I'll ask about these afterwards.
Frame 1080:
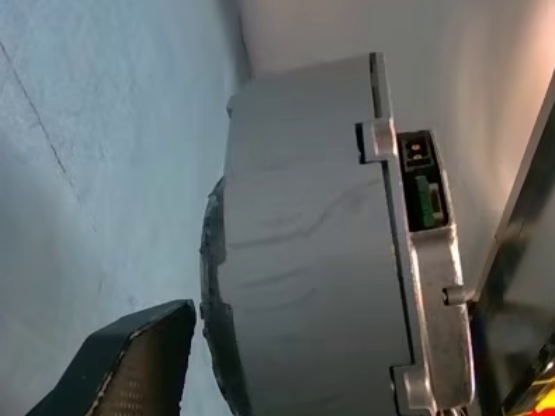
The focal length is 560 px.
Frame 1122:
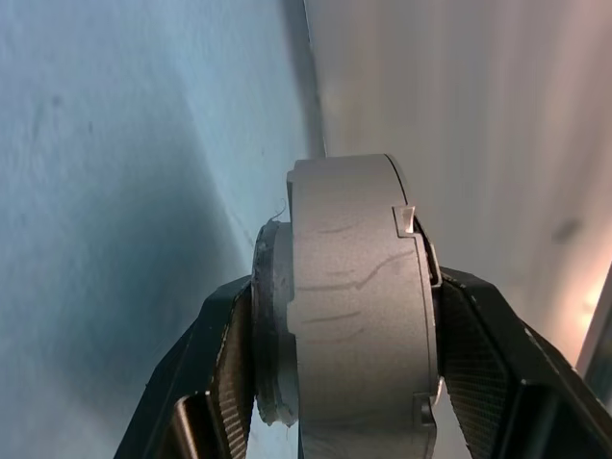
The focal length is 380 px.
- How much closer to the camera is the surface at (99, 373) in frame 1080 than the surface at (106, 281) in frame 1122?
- 0.022 metres
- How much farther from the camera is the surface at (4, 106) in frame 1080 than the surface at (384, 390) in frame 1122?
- 0.087 metres
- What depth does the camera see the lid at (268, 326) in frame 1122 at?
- About 0.084 metres
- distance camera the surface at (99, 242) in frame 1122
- About 0.095 metres
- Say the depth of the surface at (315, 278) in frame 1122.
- About 0.078 metres
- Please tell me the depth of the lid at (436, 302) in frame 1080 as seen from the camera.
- About 0.083 metres
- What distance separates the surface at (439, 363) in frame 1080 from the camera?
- About 0.083 metres
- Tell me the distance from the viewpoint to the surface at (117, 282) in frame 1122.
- About 0.098 metres
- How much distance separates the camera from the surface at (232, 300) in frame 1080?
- About 0.086 metres
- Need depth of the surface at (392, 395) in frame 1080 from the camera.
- About 0.081 metres
